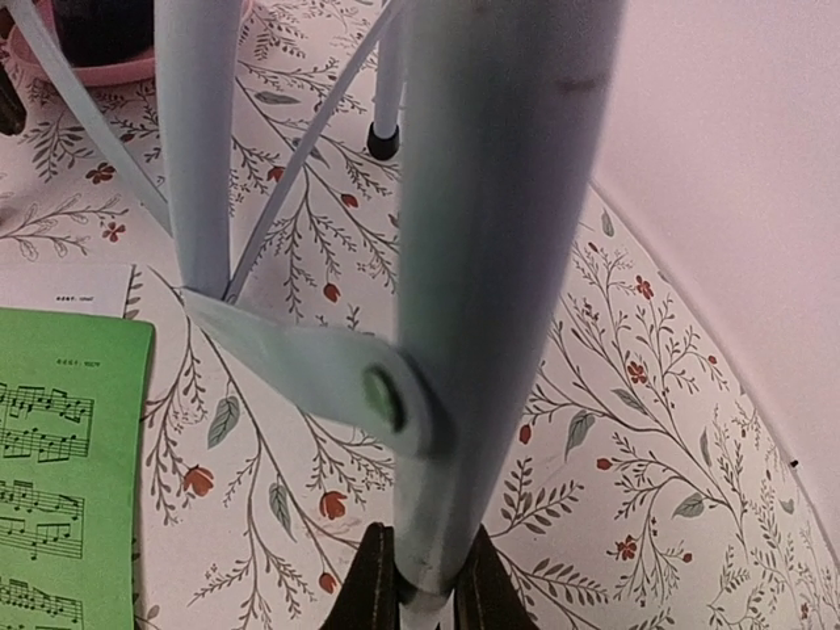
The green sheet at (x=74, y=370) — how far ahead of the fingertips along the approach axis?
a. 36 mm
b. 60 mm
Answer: b. 60 mm
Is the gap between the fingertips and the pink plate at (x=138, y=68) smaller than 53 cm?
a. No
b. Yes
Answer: b. Yes
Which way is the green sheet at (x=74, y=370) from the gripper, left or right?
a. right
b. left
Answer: b. left
